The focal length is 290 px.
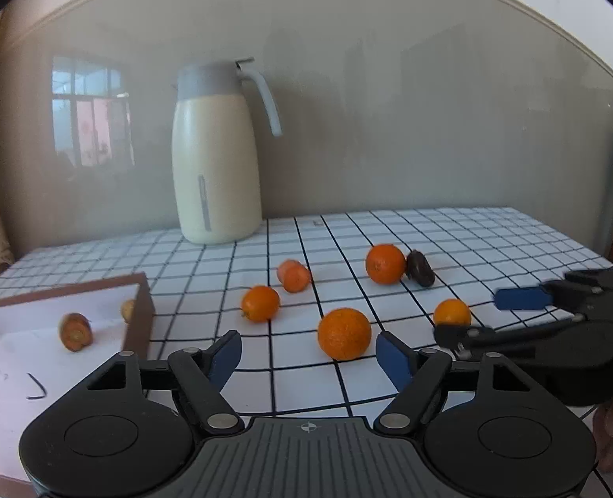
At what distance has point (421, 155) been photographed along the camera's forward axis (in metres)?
0.54

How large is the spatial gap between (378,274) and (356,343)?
11.2 centimetres

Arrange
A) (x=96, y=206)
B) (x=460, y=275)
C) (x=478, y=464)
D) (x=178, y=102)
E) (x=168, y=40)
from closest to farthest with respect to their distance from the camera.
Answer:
(x=478, y=464)
(x=460, y=275)
(x=178, y=102)
(x=168, y=40)
(x=96, y=206)

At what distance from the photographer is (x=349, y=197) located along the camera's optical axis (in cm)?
55.8

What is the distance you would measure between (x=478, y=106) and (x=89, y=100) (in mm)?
811

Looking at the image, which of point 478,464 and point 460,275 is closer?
point 478,464

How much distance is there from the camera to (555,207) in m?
0.63

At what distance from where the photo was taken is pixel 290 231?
469 millimetres

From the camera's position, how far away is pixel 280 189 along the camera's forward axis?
1.760ft

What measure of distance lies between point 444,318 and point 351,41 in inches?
19.66

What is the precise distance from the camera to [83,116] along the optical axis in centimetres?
42.0

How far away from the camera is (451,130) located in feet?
1.73

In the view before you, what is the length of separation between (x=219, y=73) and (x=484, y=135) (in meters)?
0.55

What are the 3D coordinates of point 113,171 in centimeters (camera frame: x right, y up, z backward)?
(-37.8, 15.8, -47.4)

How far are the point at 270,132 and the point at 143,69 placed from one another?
286mm

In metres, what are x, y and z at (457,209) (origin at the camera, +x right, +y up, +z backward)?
(0.321, 0.089, -0.568)

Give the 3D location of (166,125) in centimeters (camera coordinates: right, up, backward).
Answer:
(-25.5, 22.8, -46.2)

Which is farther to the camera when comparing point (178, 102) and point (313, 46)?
point (313, 46)

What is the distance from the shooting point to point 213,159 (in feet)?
1.26

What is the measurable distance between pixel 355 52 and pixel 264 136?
23.8cm

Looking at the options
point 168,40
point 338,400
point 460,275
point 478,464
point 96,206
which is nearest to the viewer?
point 478,464

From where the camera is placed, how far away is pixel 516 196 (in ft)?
1.97
